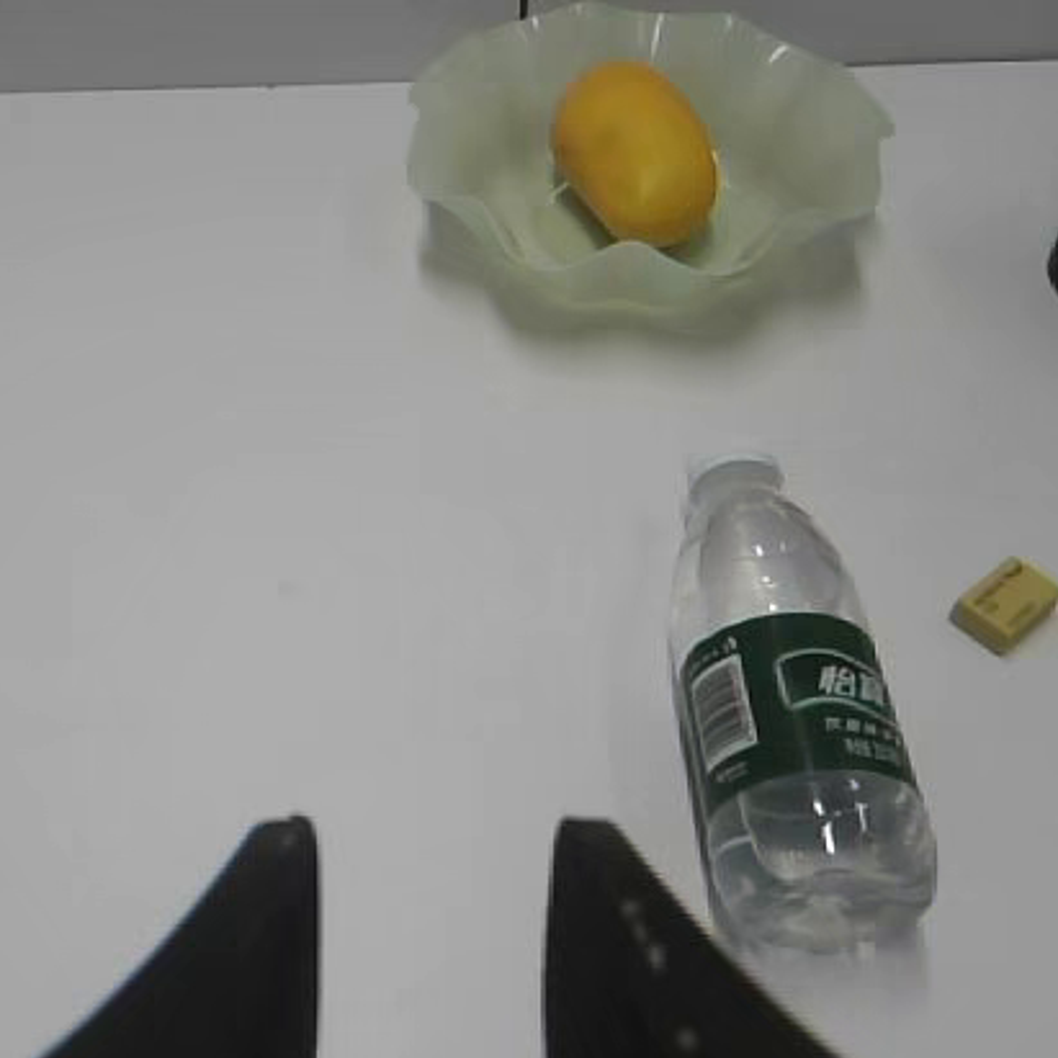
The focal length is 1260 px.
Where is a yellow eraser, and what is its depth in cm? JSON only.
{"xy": [1000, 611], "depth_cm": 43.5}
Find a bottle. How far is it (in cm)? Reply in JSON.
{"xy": [817, 837], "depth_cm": 34.0}
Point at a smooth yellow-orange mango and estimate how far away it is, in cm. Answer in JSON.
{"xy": [626, 135], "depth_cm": 55.7}
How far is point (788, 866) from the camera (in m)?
0.34
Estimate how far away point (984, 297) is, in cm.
56.3
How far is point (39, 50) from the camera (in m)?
0.67
